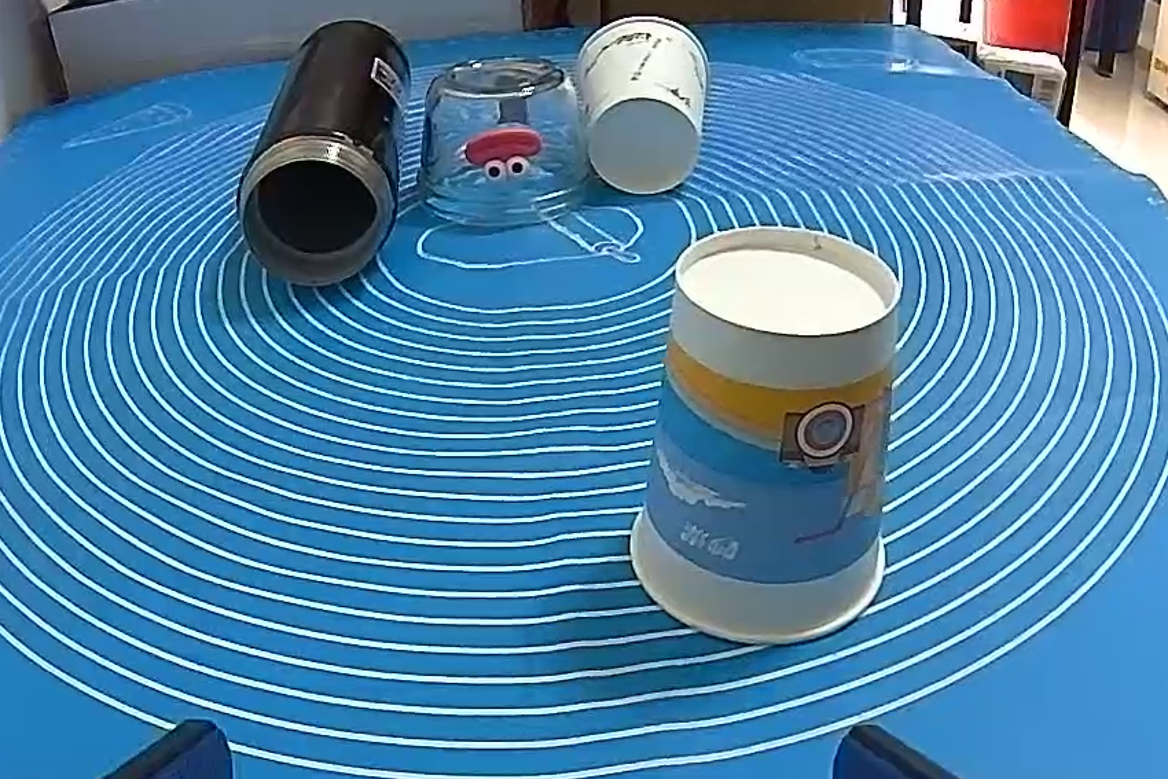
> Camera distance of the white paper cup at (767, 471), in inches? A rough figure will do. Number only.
9
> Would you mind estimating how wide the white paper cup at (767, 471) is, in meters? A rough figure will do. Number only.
0.05
